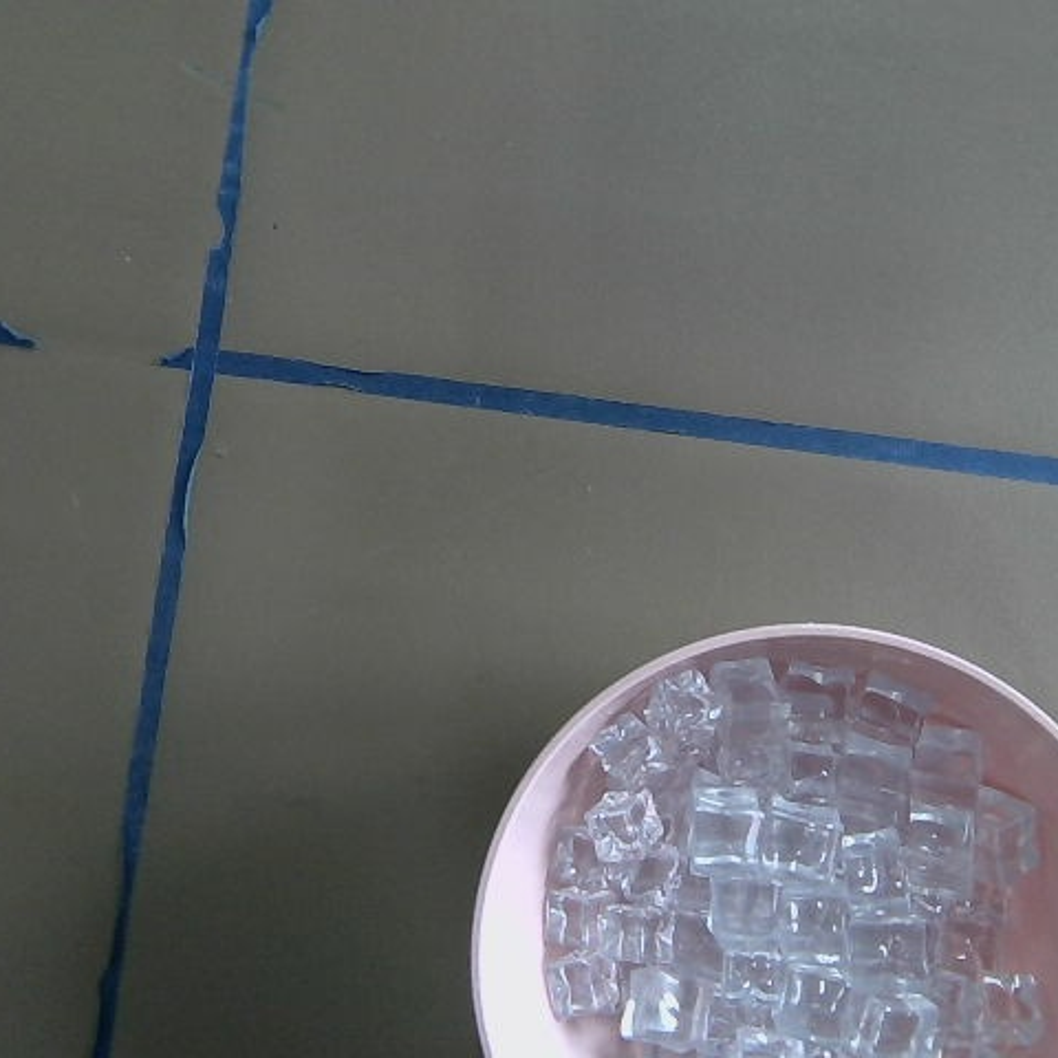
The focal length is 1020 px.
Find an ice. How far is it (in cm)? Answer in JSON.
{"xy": [624, 825], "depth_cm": 34.7}
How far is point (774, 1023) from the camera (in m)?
0.339
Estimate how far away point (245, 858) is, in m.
0.413
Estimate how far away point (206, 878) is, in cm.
41.4
